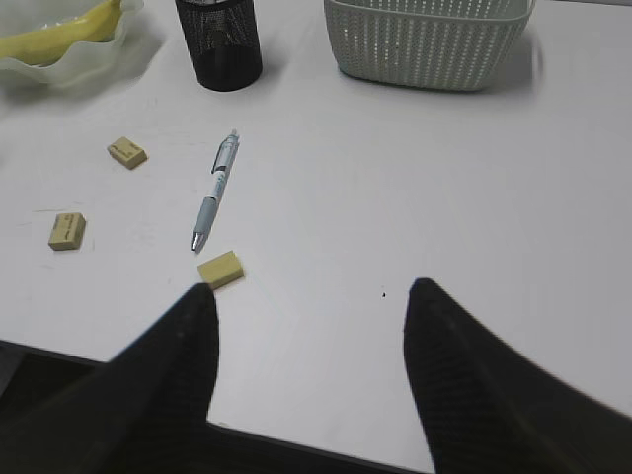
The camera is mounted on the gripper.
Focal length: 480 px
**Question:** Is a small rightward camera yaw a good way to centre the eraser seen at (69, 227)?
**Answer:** no

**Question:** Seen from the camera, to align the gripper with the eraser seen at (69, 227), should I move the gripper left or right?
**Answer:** left

